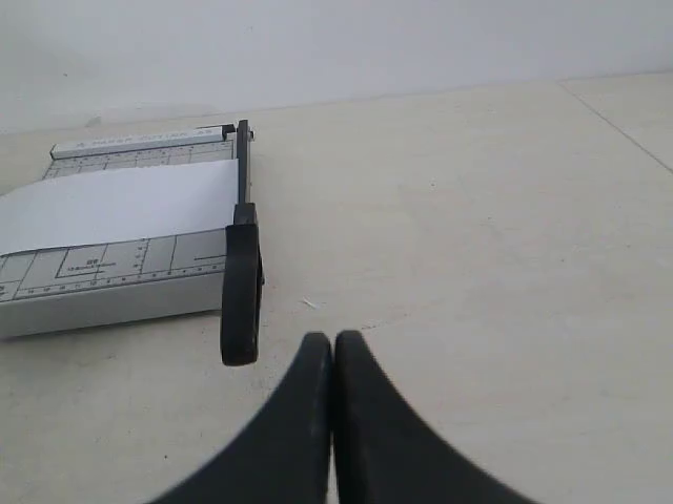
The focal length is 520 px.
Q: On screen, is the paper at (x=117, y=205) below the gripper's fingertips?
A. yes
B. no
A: B
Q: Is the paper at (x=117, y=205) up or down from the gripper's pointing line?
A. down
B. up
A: A
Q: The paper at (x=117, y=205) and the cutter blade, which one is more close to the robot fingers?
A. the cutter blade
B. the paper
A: A
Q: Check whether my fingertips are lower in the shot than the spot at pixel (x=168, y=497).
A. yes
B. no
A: B
